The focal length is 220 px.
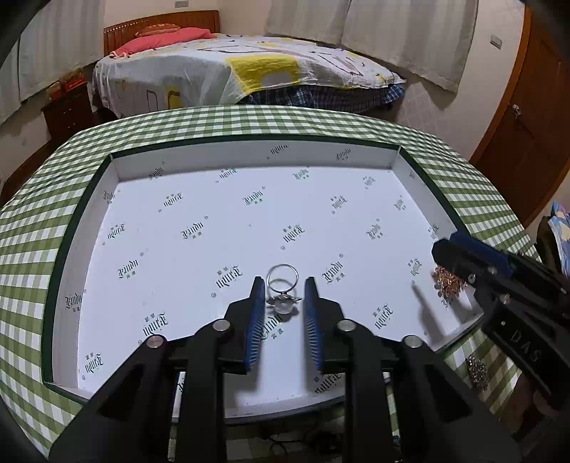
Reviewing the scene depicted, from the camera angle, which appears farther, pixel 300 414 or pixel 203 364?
pixel 300 414

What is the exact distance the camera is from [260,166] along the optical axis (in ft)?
0.71

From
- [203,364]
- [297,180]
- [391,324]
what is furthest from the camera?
[297,180]

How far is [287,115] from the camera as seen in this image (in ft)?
1.17

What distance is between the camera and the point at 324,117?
37.6 centimetres

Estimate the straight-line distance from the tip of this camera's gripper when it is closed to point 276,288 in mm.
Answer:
10

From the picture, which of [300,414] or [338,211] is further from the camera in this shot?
[338,211]

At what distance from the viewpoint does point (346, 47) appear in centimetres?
119.0

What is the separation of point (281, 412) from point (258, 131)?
0.33 m

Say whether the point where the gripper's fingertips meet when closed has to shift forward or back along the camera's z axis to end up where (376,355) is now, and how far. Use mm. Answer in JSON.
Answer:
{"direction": "back", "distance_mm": 73}

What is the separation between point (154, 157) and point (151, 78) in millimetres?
612

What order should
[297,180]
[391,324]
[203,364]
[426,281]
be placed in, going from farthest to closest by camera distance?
[297,180]
[426,281]
[391,324]
[203,364]

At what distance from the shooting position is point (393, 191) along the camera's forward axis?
0.729 ft

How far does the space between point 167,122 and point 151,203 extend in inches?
9.08

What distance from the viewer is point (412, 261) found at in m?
0.17

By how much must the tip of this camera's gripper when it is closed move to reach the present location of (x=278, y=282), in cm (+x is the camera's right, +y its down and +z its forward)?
(-0.5, 0.0, 1.1)

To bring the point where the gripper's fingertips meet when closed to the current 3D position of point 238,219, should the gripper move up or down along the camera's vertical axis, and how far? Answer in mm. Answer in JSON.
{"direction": "up", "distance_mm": 43}

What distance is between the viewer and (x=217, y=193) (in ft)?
0.60

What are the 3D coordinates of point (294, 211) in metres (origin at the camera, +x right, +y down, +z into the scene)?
(0.008, -0.015, 0.183)

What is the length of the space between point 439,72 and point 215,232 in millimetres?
1659

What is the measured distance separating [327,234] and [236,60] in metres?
0.41

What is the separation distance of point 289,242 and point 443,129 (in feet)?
5.58

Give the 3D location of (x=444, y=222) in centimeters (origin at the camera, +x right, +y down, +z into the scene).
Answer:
(16.0, -0.7, 17.8)

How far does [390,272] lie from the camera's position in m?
0.16

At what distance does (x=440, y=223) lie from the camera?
0.605ft

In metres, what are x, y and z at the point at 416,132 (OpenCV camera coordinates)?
(0.330, -0.244, 0.441)
